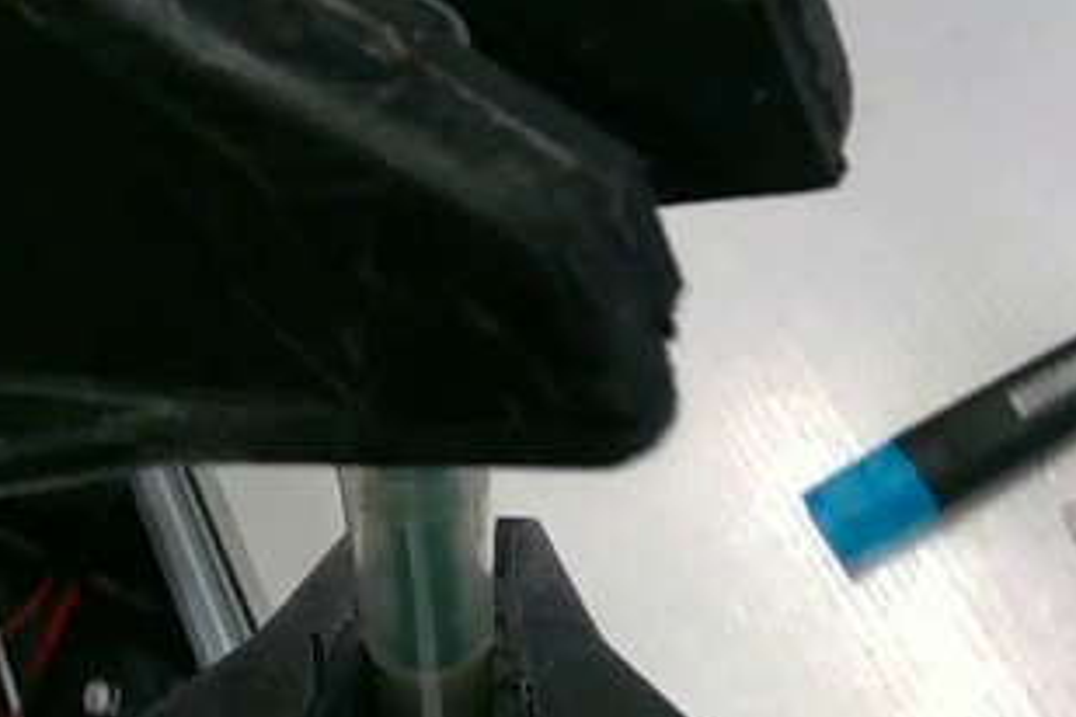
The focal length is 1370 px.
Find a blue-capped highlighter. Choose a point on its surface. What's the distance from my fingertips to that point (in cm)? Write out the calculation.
Where the fingertips would meet: at (447, 548), depth ≈ 14.9 cm
Blue-capped highlighter: at (868, 506), depth ≈ 40.5 cm
Forward = object depth − fingertip depth = 40.5 − 14.9 = 25.6 cm
Right of the fingertips ≈ 11.5 cm
Down from the fingertips ≈ 2.0 cm
Total distance = √(forward² + right² + down²) = √(25.6² + 11.5² + 2.0²) = 28.1 cm
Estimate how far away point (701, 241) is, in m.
0.476
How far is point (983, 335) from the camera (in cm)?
42.7
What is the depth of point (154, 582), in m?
0.494
